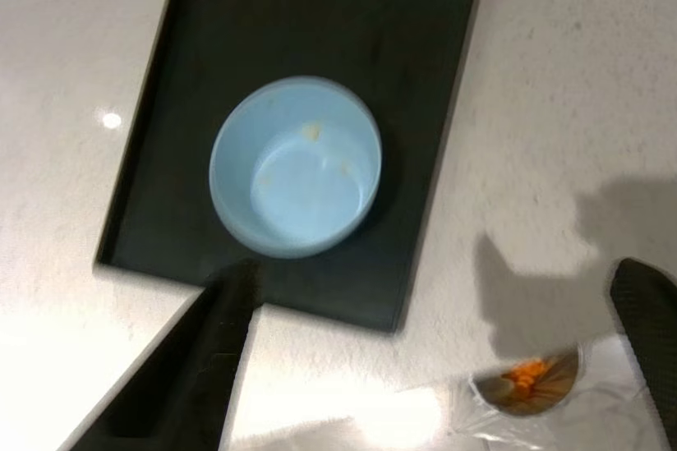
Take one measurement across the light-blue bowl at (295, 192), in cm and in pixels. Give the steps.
True size ≈ 13.4 cm
Edges: (295, 77), (295, 257)
Size in the image = 257 - 77 = 180 px
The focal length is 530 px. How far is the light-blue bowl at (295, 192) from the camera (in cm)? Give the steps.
Distance from the camera = focal length · true size / size in the image = 530 · 13.4 / 180 = 39.5 cm
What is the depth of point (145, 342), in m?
0.427
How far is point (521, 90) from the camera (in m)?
0.414
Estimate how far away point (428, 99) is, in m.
0.420
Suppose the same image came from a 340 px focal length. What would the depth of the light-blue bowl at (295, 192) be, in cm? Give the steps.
Distance from the camera = focal length · true size / size in the image = 340 · 13.4 / 180 = 25.3 cm
